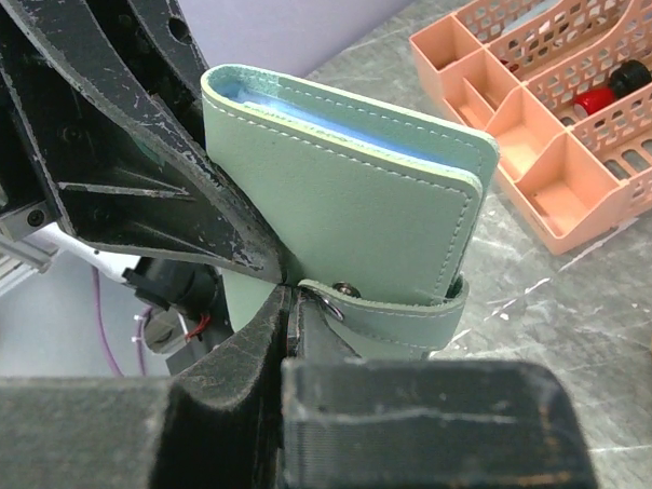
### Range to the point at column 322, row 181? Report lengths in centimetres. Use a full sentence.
From the lens, the point at column 322, row 181 is about 11.3cm away.

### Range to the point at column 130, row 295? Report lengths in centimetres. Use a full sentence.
From the lens, the point at column 130, row 295 is about 70.2cm away.

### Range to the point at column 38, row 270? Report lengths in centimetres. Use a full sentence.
From the lens, the point at column 38, row 270 is about 78.9cm away.

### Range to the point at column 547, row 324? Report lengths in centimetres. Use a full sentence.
From the lens, the point at column 547, row 324 is about 49.2cm away.

